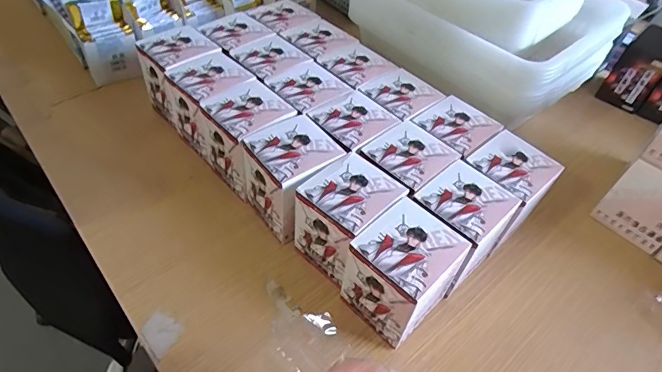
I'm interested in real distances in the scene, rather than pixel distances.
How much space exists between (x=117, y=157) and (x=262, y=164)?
262 mm

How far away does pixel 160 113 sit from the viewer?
648mm

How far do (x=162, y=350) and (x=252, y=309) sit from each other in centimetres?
9.5

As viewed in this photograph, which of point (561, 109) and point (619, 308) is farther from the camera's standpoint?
point (561, 109)

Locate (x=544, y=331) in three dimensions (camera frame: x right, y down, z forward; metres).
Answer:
(0.236, 0.161, 0.474)

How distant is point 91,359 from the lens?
1.357 meters

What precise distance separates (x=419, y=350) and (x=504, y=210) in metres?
0.169

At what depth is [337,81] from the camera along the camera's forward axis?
56.4cm

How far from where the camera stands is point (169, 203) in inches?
21.55

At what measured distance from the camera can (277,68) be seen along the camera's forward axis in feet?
1.875

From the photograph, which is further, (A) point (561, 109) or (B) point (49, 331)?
(B) point (49, 331)

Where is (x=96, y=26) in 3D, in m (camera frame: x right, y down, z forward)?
(-0.375, -0.256, 0.686)

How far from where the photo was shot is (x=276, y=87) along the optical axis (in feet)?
1.788

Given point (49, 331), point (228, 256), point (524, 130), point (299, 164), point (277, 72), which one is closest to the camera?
point (299, 164)

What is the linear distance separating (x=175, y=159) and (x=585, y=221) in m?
0.575

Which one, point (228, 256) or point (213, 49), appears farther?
point (213, 49)

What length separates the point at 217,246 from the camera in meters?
0.508

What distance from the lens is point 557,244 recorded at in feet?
1.822

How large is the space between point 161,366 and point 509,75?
55.1 cm

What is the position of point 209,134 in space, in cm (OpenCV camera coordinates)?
(-14.8, -6.4, 52.4)

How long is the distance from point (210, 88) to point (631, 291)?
0.566m

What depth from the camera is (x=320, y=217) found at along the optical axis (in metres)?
0.433

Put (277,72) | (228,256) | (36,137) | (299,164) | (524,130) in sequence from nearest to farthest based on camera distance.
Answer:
(299,164)
(228,256)
(277,72)
(36,137)
(524,130)
